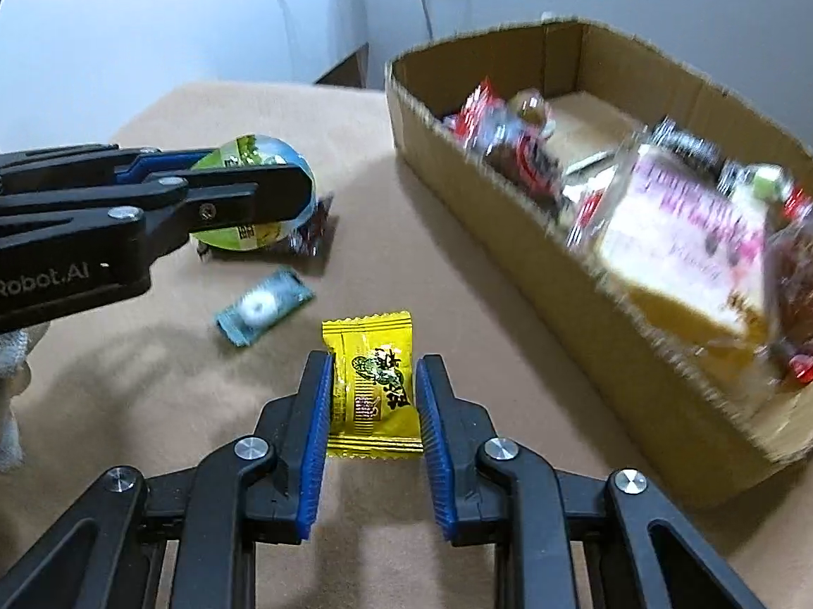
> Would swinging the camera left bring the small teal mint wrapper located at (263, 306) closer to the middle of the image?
yes
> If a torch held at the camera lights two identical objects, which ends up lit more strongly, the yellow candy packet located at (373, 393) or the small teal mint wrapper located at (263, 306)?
the yellow candy packet
